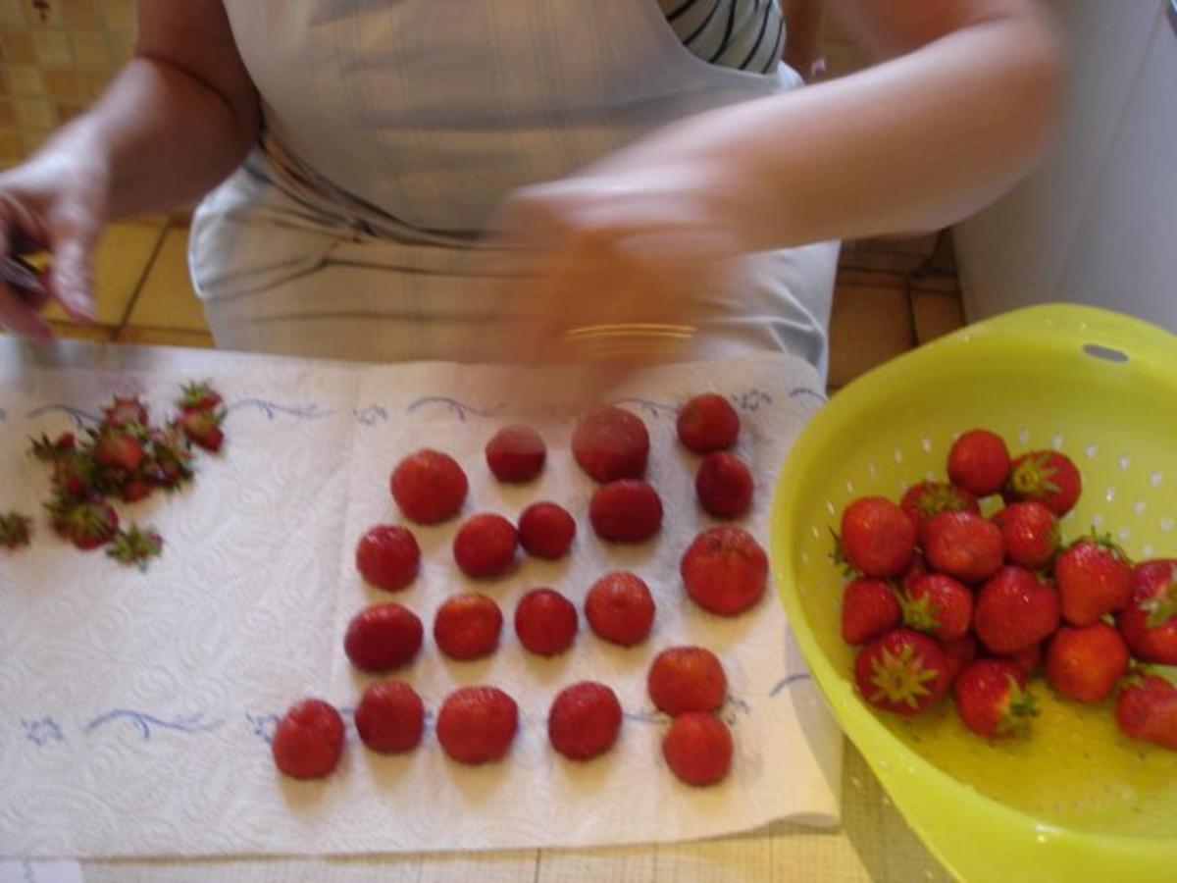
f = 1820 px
true distance the point at (871, 221) to the red strawberry located at (901, 672) - 18.5 cm
distance from camera to the red strawberry located at (901, 672) - 74.8 cm
distance camera to the pile of strawberry hulls located at (124, 471) - 83.8 cm
